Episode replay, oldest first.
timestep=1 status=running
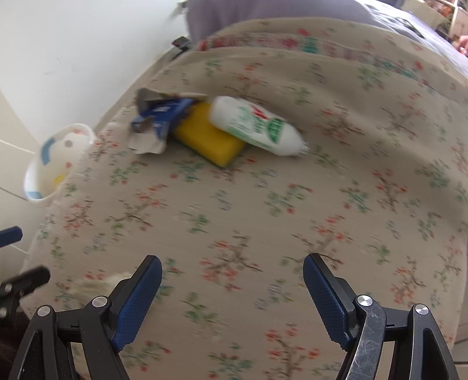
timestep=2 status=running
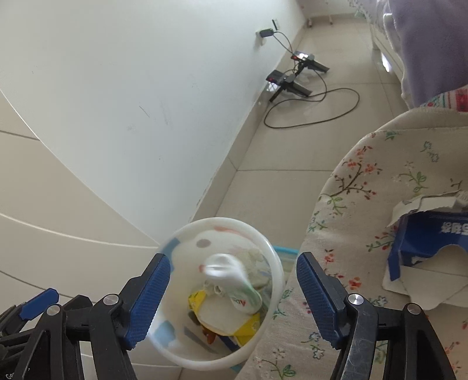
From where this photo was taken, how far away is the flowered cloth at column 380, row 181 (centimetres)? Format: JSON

{"estimate_cm": 16.6}

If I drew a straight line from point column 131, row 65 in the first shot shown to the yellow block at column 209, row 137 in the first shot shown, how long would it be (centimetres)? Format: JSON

{"estimate_cm": 84.2}

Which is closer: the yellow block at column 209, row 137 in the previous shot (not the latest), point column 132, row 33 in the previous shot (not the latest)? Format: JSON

{"estimate": "yellow block at column 209, row 137 in the previous shot (not the latest)"}

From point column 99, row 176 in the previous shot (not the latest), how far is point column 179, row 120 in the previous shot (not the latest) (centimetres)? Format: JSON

{"estimate_cm": 14.2}

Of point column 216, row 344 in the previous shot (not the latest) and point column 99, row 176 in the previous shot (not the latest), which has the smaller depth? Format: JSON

{"estimate": "point column 216, row 344 in the previous shot (not the latest)"}

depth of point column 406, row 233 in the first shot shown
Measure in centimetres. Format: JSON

{"estimate_cm": 18.3}

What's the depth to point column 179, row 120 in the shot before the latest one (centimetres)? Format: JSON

{"estimate_cm": 21.3}

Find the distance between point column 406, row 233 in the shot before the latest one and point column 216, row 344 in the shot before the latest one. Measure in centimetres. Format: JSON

{"estimate_cm": 24.0}

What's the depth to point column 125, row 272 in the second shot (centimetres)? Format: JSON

{"estimate_cm": 31.9}

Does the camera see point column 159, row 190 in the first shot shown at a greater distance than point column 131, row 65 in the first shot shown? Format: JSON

{"estimate": false}

